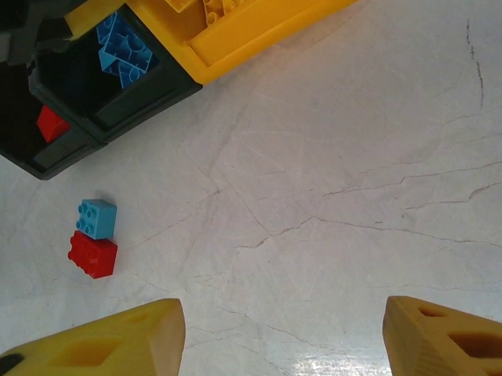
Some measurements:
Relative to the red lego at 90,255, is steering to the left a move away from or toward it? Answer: toward
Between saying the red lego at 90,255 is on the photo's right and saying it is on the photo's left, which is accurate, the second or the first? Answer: the second
